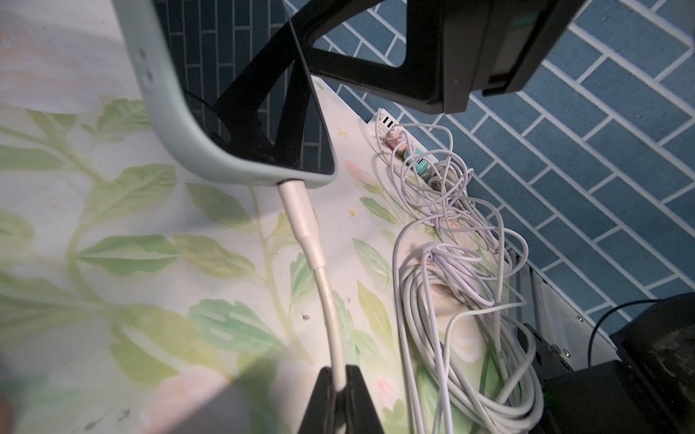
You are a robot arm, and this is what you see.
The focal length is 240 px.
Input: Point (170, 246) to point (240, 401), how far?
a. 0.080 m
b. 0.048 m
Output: a.
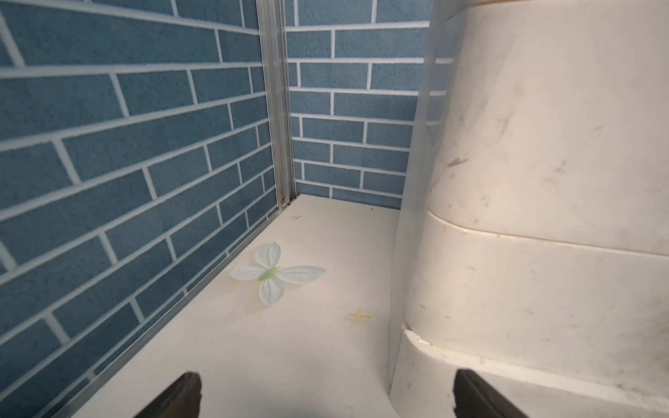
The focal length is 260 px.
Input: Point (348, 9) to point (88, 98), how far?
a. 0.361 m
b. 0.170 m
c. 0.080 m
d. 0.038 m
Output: a.
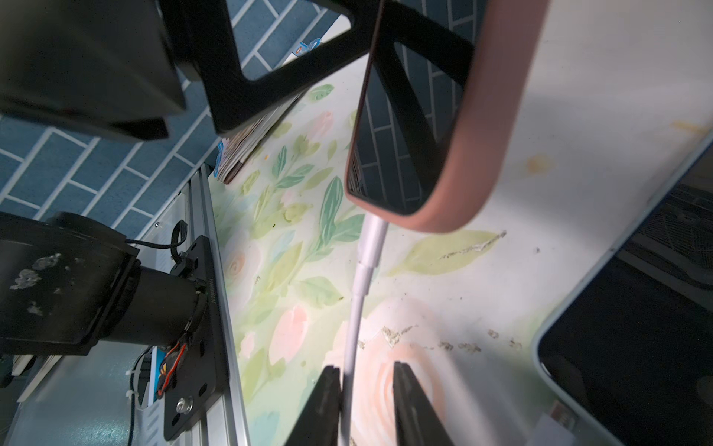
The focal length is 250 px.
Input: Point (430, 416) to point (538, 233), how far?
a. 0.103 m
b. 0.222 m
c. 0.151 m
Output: a.
